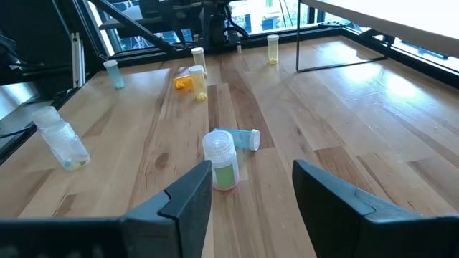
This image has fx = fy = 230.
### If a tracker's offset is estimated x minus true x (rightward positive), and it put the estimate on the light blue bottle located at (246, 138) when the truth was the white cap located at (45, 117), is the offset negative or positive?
Positive

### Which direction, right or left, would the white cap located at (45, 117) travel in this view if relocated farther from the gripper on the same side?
Left

